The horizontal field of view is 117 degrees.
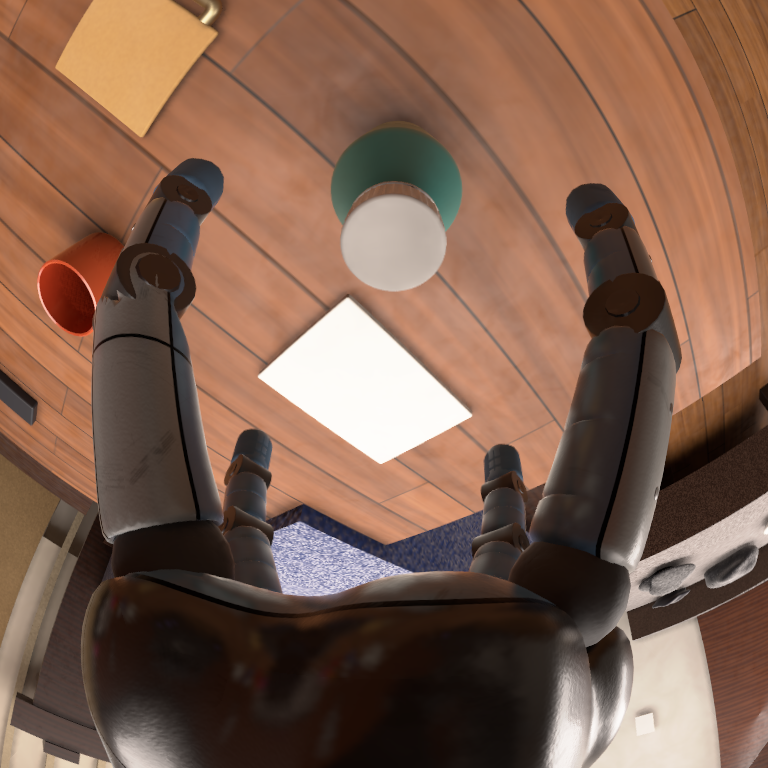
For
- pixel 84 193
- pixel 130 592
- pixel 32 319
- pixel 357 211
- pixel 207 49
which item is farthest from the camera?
pixel 32 319

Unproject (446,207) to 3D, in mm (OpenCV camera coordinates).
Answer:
(23, -64, 124)

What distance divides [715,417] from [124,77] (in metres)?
2.34

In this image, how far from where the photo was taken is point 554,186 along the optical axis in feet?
0.75

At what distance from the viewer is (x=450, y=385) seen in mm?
362

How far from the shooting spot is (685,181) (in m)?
0.20

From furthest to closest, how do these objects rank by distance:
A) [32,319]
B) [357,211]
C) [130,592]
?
[32,319] → [357,211] → [130,592]

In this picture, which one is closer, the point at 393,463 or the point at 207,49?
the point at 207,49

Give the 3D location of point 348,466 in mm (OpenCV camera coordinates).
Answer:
(-44, 102, 457)

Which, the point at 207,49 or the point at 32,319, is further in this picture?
the point at 32,319

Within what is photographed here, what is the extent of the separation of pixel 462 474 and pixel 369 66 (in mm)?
438

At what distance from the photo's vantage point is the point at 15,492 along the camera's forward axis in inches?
58.51

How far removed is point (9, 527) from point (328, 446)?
2.54 metres

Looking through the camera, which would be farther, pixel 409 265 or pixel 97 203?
pixel 97 203

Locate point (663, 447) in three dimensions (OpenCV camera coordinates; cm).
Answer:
(4.3, 1.0, 4.7)

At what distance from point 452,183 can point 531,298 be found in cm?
19.4

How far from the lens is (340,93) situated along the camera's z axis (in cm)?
19.6

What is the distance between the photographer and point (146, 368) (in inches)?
1.94

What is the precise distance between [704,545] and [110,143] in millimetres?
2434

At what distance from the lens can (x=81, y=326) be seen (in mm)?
260

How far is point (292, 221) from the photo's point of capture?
260 mm

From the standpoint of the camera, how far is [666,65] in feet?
0.48

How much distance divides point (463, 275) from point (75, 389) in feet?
1.66
